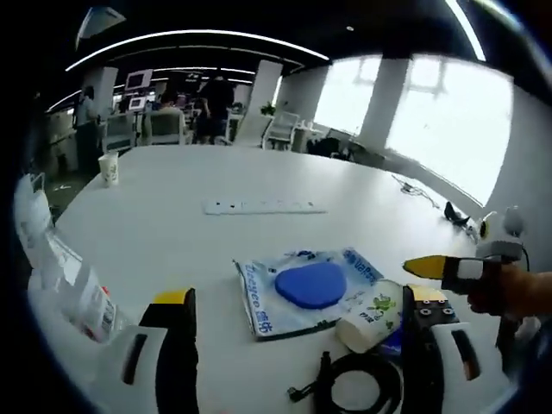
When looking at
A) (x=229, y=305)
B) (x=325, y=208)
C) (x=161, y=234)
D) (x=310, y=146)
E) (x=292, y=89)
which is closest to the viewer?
(x=229, y=305)

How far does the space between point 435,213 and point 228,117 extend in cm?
253.8

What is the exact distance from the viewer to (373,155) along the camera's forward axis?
2.295 metres

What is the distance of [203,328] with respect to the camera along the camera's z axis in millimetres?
157

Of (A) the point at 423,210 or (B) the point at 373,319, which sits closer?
(B) the point at 373,319

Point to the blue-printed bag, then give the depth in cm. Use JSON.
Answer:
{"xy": [266, 305], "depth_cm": 19.7}

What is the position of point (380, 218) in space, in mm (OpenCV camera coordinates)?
(265, 19, 508)

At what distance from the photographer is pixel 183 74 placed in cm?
189.0

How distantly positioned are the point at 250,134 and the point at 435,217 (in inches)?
77.20

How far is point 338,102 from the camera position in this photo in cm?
335.7

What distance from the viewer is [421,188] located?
3.935ft

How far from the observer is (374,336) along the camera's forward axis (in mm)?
144

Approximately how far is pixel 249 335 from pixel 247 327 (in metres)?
0.011

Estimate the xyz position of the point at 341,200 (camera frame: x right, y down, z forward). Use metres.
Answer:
(0.150, -0.036, 0.548)

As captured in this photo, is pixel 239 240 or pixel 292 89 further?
pixel 292 89

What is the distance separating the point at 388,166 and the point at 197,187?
7.768ft

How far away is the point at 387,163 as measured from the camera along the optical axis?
2.125m

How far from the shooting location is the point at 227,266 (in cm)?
24.4
